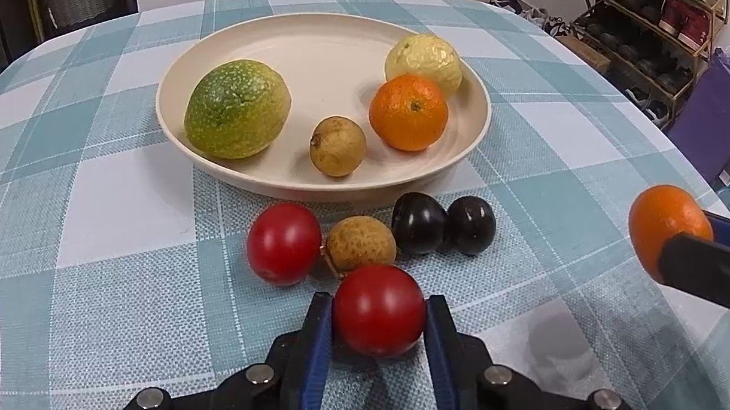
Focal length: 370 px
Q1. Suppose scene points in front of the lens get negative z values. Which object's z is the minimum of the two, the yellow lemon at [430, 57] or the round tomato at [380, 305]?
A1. The yellow lemon

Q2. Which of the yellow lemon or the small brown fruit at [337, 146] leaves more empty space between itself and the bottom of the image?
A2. The yellow lemon

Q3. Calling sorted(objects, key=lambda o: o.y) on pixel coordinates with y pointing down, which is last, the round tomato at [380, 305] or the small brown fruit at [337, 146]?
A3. The round tomato

